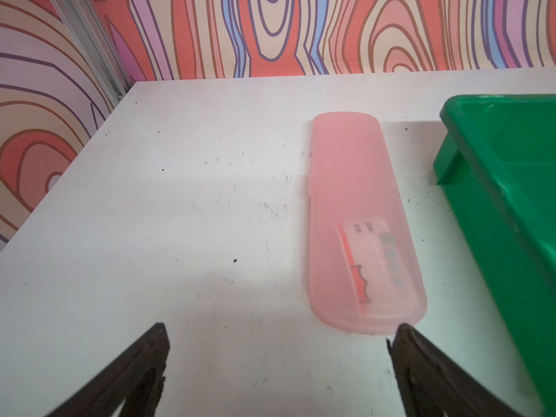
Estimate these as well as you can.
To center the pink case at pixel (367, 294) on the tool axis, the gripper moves 5.6 cm right and 2.7 cm down.
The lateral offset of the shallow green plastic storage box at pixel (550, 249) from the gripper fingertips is 13.2 cm right.
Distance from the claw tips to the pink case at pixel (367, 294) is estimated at 7.8 cm.
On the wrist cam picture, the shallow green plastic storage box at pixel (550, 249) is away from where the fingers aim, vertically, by 1.9 cm up.
